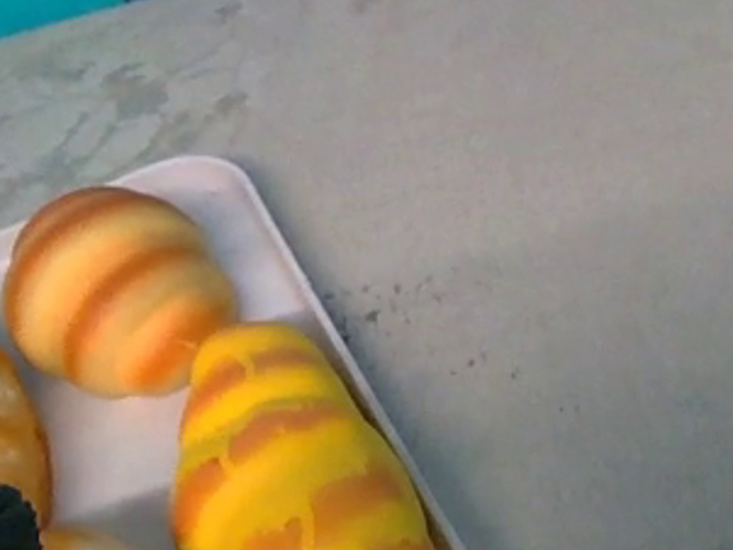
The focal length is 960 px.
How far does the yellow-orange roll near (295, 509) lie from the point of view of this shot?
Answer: 0.243 m.
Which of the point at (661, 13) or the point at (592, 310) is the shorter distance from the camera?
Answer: The point at (592, 310).
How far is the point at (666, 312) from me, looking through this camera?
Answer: 0.303 m.
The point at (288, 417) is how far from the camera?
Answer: 0.262 m.
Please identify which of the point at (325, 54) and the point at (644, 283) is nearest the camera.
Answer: The point at (644, 283).
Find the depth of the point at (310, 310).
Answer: 0.335 m.
